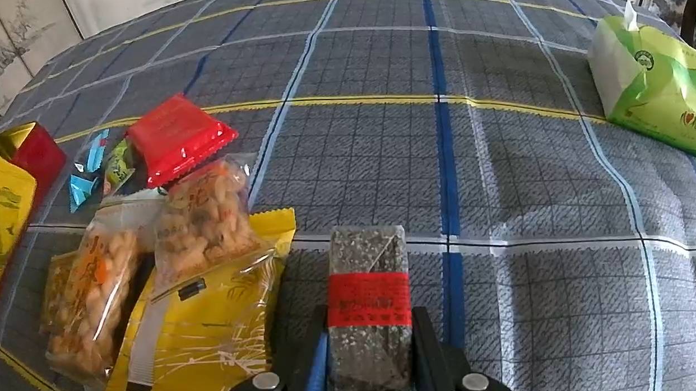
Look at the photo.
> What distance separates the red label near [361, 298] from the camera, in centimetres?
10.7 centimetres
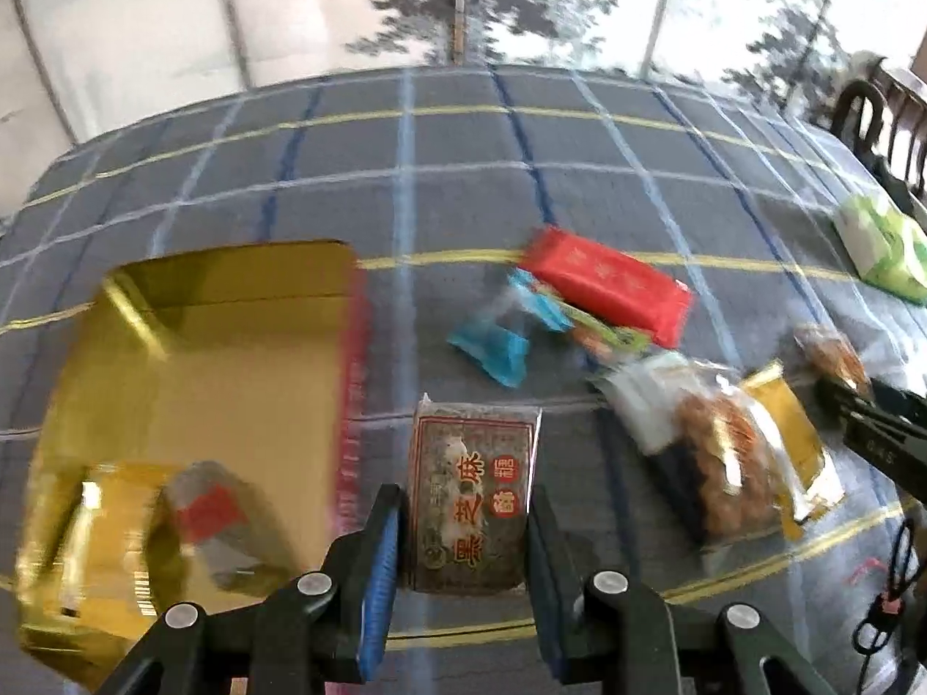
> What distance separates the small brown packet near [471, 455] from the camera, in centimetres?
11.0 centimetres
